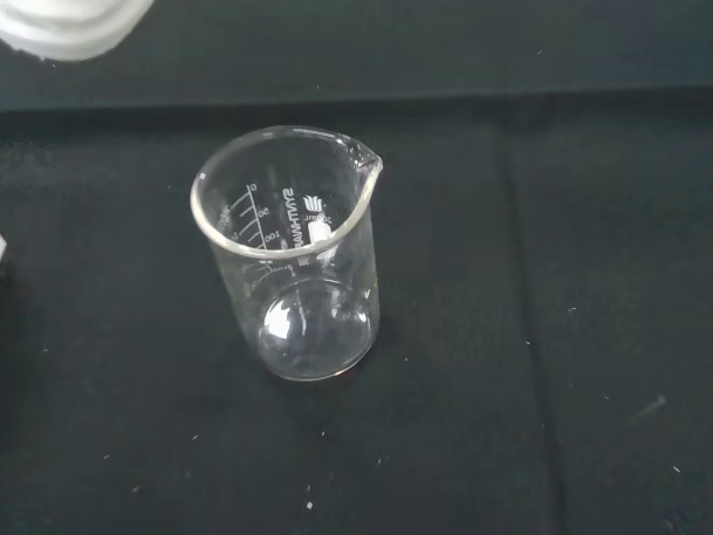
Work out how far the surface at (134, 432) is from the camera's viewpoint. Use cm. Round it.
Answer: About 31 cm from the camera.
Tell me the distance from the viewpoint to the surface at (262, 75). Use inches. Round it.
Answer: Around 18 in.
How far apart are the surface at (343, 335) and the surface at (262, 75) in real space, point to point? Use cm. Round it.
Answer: 23 cm
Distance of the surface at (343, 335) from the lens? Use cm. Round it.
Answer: It's roughly 31 cm from the lens.
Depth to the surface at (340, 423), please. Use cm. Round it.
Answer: 31 cm or so.
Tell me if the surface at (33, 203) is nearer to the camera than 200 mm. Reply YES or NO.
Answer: NO.
